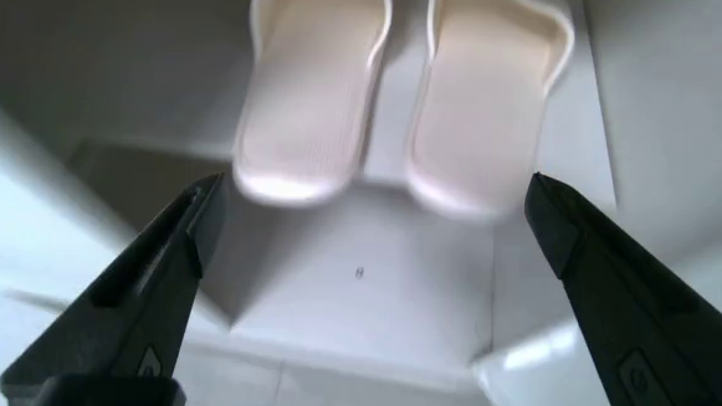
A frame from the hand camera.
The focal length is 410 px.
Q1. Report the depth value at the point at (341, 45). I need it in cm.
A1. Depth: 27.1cm.

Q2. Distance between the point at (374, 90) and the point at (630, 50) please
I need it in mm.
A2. Somewhere around 159mm.

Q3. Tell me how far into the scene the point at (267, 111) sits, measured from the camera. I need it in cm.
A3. The point at (267, 111) sits about 24.5cm away.

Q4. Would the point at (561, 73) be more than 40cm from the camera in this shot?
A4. No

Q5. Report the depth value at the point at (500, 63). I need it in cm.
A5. The point at (500, 63) sits about 25.6cm away.

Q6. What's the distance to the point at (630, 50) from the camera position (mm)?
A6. I'd say 253mm.

